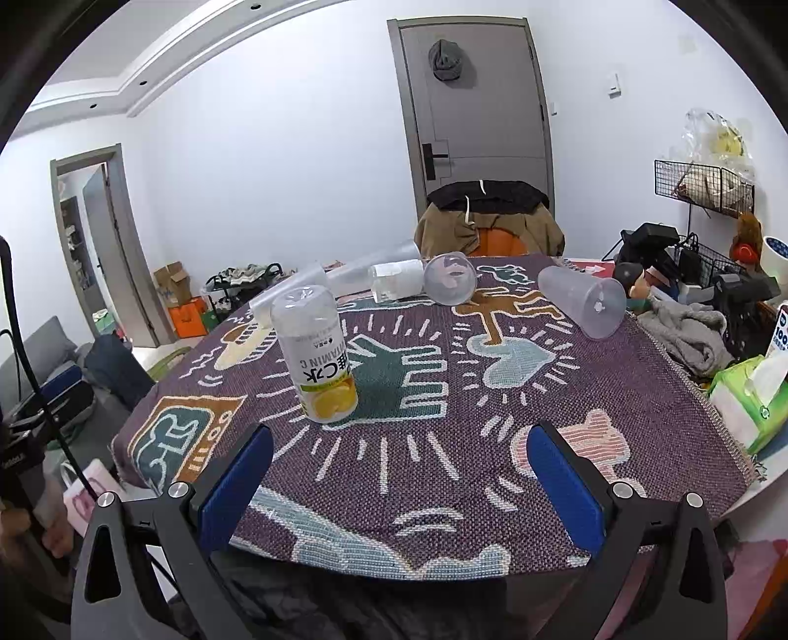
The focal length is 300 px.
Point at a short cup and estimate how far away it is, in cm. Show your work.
Pixel: (396, 281)
Opposite edges: (394, 262), (400, 298)
Apparent span = sqrt((400 - 394)**2 + (298 - 262)**2) = 36 px
Physical span ~ 6.5 cm
Distance = focal length * physical span / apparent span = 300 * 6.5 / 36 = 54.2 cm
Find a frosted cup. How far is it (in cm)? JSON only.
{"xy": [580, 300], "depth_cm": 33.2}
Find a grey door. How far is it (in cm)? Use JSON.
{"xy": [473, 98], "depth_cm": 131.9}
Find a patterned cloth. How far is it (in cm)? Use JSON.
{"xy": [640, 394], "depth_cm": 24.5}
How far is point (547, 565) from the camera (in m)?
0.141
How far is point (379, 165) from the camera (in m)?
1.622
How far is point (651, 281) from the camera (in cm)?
46.9
